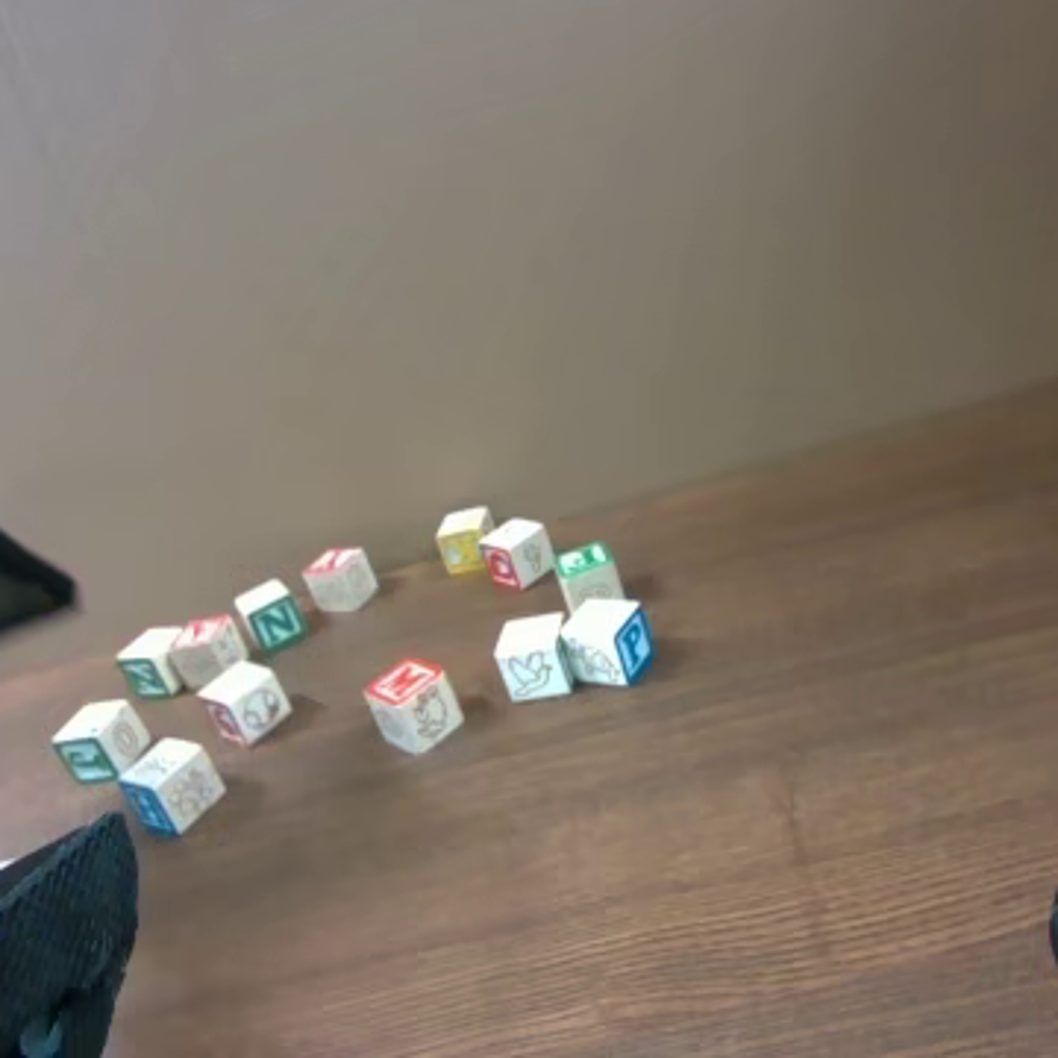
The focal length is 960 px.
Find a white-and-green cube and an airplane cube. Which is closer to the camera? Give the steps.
White-and-green cube: pixel (98, 745), depth ≈ 48.8 cm
Airplane cube: pixel (412, 695), depth ≈ 43.7 cm
Depths: 43.7 < 48.8
Closer: airplane cube
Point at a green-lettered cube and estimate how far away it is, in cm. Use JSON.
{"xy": [145, 662], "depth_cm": 55.8}
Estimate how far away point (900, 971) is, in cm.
28.0
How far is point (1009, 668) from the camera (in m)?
0.39
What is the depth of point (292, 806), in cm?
43.5
